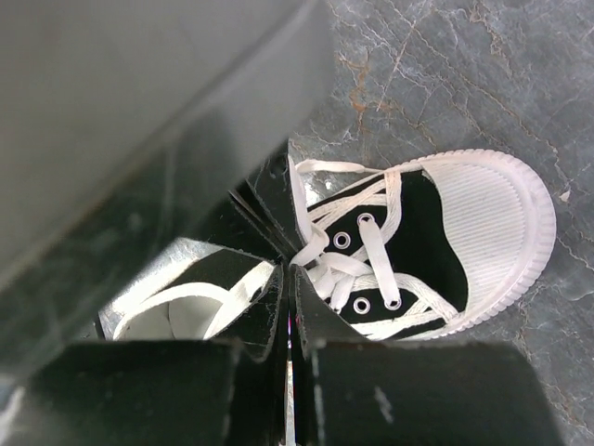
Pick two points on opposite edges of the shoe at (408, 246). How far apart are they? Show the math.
True size ≈ 12.2 cm
Opposite edges: (298, 253), (554, 238)
Apparent size = √((554 - 298)² + (253 - 238)²) = 256 px
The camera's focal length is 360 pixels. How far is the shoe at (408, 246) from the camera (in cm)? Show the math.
Depth = focal length × true size / apparent size = 360 × 12.2 / 256 = 17.2 cm
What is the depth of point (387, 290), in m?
0.181
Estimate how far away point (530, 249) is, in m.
0.168
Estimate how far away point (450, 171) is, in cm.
18.0
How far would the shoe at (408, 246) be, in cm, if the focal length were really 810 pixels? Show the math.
Depth = focal length × true size / apparent size = 810 × 12.2 / 256 = 38.6 cm
